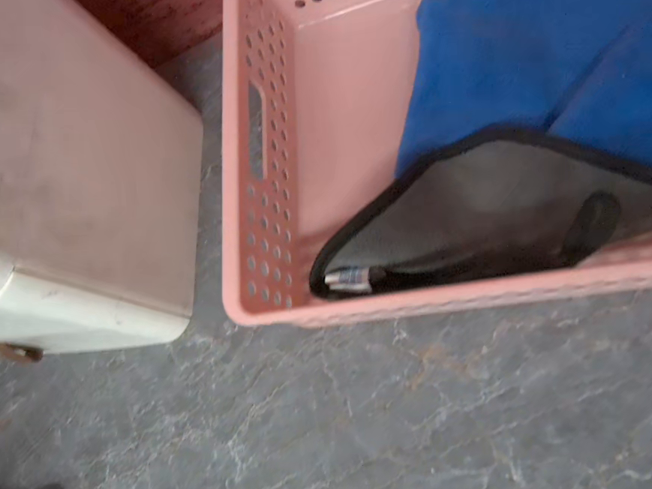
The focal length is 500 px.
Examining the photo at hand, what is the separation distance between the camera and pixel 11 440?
436 mm

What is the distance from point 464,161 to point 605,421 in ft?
0.52

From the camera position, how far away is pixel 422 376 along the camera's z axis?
322 millimetres

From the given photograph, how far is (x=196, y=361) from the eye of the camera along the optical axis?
0.39 meters

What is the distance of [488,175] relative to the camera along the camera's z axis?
29.9 cm

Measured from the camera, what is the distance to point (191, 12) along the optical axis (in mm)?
471

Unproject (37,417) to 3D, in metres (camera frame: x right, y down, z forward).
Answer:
(-0.255, 0.143, 0.432)

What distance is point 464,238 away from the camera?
0.29 m

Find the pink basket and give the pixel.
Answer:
(620, 284)

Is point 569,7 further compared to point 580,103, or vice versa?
point 569,7

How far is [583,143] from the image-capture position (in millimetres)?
302

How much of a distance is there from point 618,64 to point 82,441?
1.517 ft

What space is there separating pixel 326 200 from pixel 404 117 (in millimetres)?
78

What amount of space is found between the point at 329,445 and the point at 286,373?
0.184 ft

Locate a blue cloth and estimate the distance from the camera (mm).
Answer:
(605,49), 325 mm

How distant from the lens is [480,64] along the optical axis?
1.139 ft

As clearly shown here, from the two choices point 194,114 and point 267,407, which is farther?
point 194,114

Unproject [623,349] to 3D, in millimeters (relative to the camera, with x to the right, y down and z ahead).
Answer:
(169, 56, 285)

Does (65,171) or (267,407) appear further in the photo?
(267,407)
